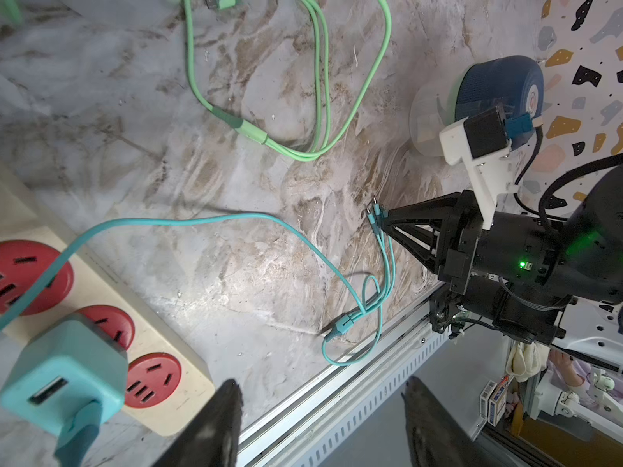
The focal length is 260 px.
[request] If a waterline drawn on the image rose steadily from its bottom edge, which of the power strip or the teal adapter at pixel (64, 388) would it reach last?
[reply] the power strip
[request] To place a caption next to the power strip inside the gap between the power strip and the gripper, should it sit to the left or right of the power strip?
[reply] right
